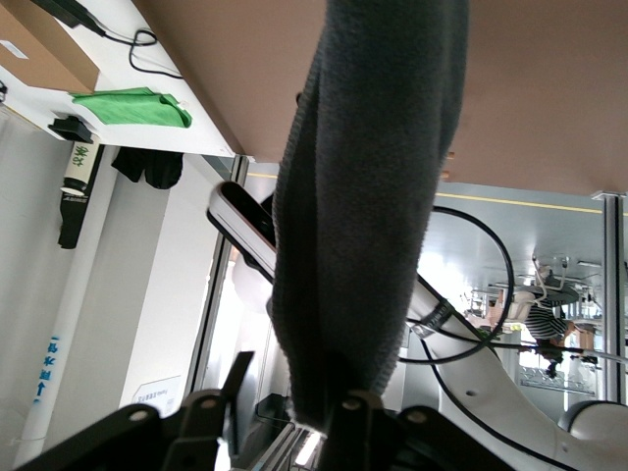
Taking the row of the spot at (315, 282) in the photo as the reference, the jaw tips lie below it.
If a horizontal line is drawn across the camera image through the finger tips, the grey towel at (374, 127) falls above it.
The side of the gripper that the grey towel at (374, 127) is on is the right.
